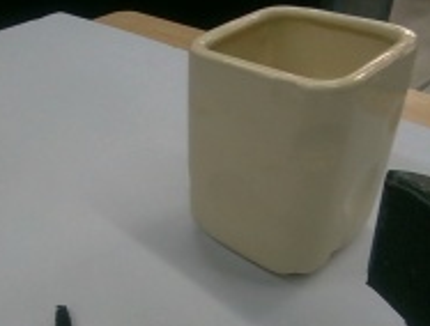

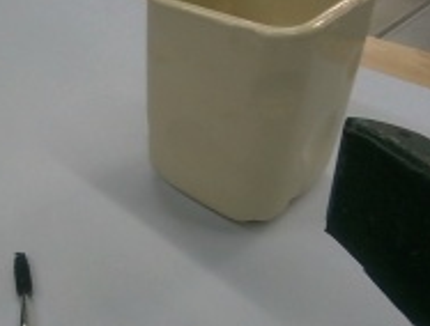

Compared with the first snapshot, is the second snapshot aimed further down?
yes

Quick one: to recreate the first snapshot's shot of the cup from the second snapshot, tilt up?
yes

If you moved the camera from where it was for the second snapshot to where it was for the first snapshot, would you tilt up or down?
up

